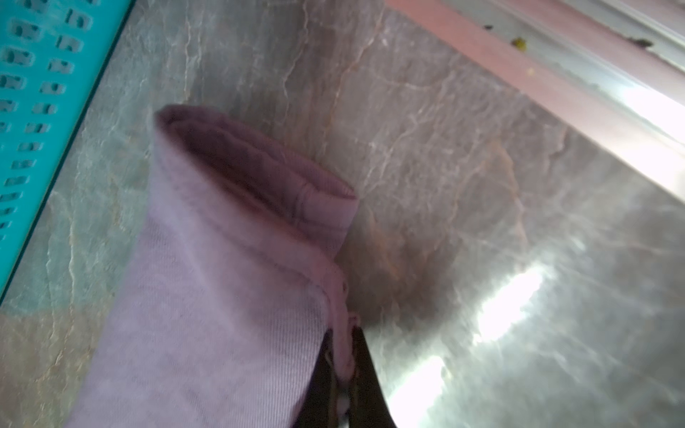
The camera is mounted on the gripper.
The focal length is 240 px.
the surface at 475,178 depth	8.5 cm.
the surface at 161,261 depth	12.5 cm.
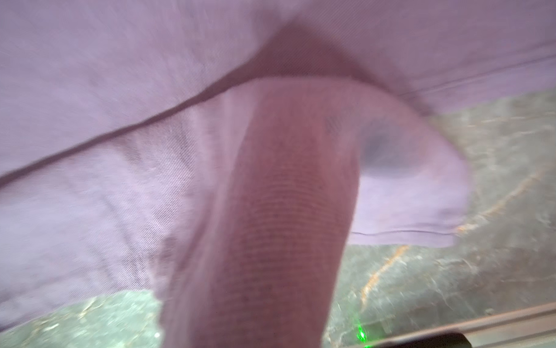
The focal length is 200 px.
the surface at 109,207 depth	16.0 cm.
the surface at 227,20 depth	12.5 cm.
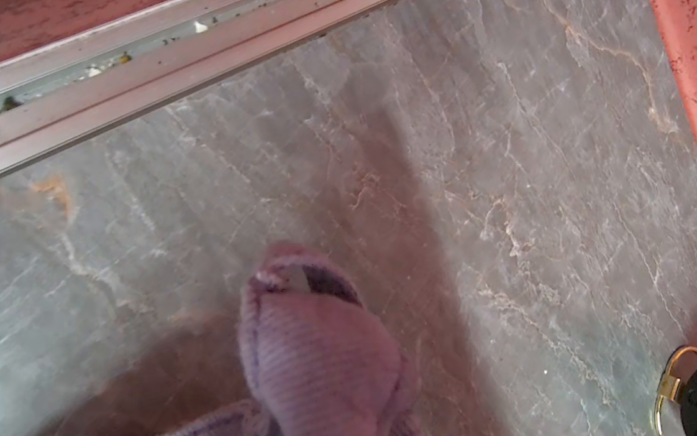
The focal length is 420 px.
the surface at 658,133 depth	32.5 cm.
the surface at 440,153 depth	24.7 cm.
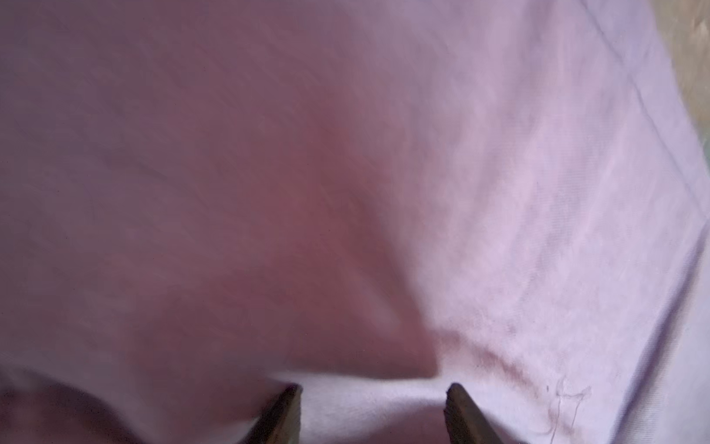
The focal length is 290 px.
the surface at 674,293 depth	19.8 cm.
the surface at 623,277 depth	16.5 cm.
